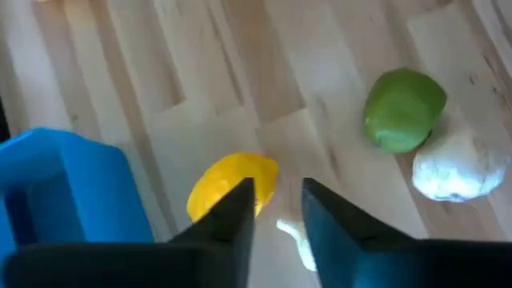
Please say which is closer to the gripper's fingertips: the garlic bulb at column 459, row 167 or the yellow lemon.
The yellow lemon

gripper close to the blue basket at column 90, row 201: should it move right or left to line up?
Left

